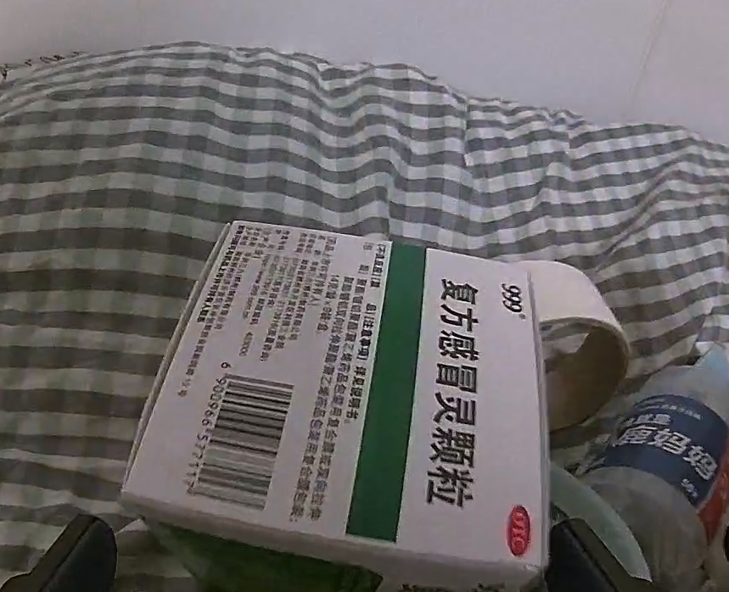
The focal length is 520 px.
- the grey checked bedcover at (x=10, y=319) range from camera: 6.8 in
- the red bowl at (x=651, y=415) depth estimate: Red bowl not visible
